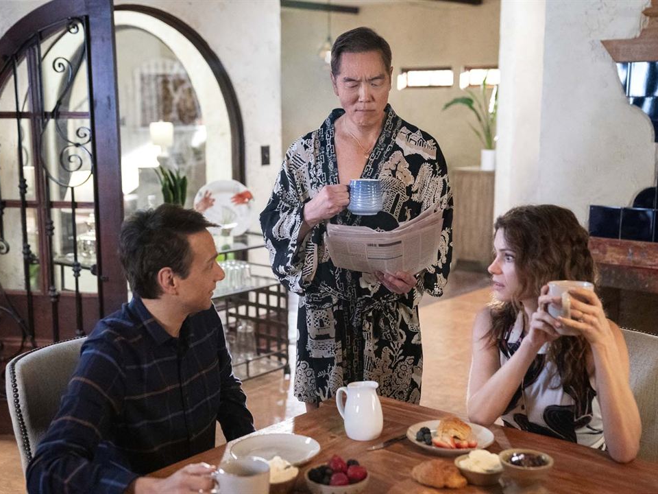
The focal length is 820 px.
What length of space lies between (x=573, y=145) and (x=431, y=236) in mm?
1557

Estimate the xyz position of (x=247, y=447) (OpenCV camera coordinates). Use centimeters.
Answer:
(-15, 37, 153)

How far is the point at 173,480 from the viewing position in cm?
129

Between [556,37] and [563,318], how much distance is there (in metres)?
2.12

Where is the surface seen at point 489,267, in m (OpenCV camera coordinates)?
(0.35, 0.05, 1.78)

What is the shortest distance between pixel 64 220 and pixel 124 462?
2.26 metres

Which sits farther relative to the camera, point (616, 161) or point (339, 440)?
point (616, 161)

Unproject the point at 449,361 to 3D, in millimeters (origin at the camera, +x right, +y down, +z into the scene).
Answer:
(671, 637, 4595)

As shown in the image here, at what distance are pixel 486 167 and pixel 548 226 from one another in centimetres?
582

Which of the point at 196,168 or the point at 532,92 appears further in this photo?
the point at 196,168

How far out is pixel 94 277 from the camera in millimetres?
3668

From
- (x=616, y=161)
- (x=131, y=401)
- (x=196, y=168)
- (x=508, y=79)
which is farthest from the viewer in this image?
(x=196, y=168)

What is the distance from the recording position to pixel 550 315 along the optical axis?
1.53 metres

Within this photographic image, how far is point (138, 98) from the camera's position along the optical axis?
9070 millimetres

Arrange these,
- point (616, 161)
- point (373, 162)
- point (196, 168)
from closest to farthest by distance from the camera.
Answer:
point (373, 162) → point (616, 161) → point (196, 168)

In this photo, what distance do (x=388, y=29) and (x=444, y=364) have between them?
563cm

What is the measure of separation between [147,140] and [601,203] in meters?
6.57

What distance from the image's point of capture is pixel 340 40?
205 cm

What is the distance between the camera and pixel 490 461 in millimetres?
1399

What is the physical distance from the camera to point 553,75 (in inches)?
132

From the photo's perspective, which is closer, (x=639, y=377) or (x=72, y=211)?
(x=639, y=377)

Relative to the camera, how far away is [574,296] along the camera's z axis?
150 centimetres

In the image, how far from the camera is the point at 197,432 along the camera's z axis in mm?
1708
